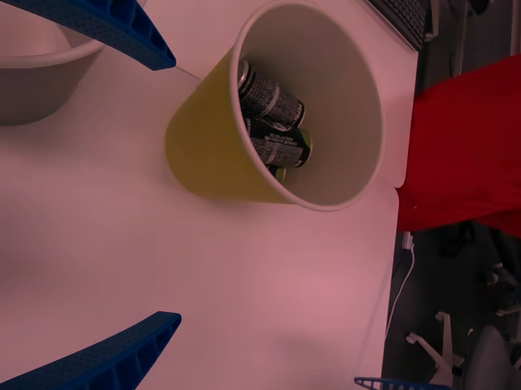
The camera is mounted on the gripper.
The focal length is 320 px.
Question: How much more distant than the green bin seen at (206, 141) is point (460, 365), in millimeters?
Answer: 1913

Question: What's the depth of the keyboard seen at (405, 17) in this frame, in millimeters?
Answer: 856

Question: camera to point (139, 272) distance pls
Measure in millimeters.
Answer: 416

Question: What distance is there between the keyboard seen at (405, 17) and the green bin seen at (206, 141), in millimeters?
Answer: 819

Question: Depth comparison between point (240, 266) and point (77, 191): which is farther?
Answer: point (240, 266)

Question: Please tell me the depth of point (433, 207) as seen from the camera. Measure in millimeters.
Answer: 826

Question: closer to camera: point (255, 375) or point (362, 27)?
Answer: point (255, 375)

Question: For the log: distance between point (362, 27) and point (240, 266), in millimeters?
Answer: 642

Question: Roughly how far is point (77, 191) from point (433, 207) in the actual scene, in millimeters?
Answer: 806

